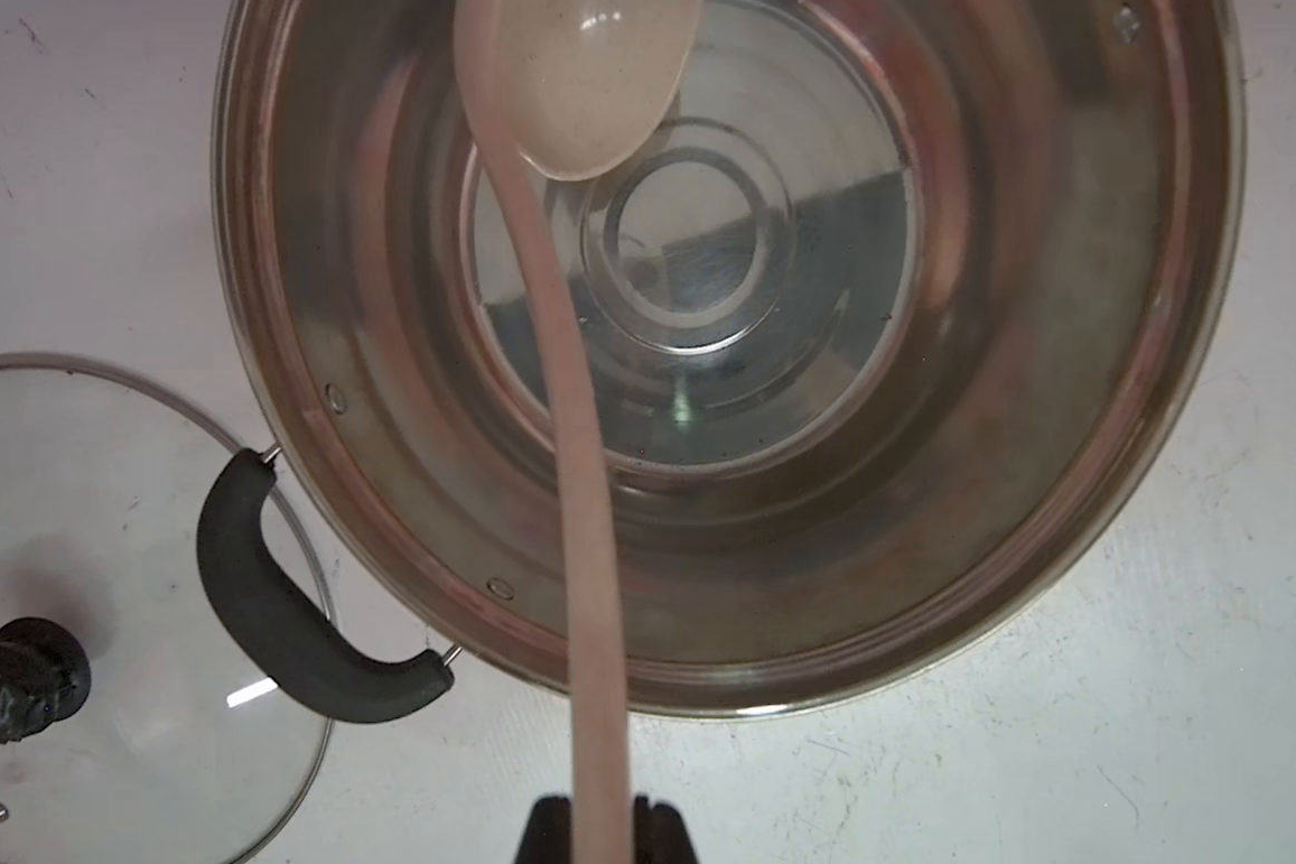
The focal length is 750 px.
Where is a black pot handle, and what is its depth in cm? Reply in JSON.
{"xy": [351, 687], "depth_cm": 21.2}
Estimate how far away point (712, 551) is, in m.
0.284
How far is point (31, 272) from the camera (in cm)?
32.2
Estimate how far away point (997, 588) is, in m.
0.218
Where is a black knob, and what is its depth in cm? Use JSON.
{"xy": [21, 681], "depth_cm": 30.2}
